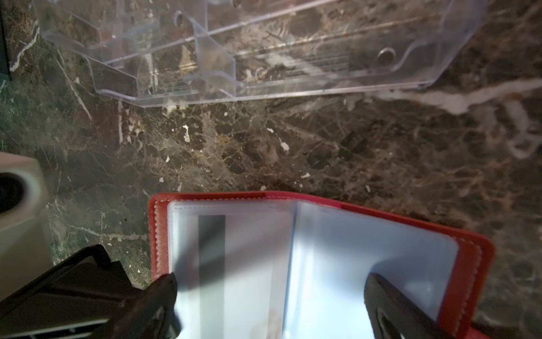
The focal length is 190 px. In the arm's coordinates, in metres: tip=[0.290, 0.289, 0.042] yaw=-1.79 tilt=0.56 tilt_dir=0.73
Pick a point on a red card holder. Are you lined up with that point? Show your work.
Red card holder: pixel (475, 253)
Spot straight below the gripper: (278, 270)
Gap right in the picture ≈ 0.082 m
Gap up in the picture ≈ 0.022 m
Picture right, in the arm's axes = (cos(yaw), sin(yaw)) = (cos(-1.79), sin(-1.79)) = (-0.217, -0.976)
Picture up, in the arm's axes = (-sin(yaw), cos(yaw)) = (0.976, -0.217)
Move = gap right × picture right + gap up × picture up = 0.082 × (-0.217, -0.976) + 0.022 × (0.976, -0.217) = (0.004, -0.085) m
Goal = tip + move = (0.290, 0.289) + (0.004, -0.085) = (0.294, 0.204) m
Length of the move = √(0.004² + (-0.085)²) = 0.085 m
Lined up (within 0.02 m)? 0.085 ≥ 0.02, so no
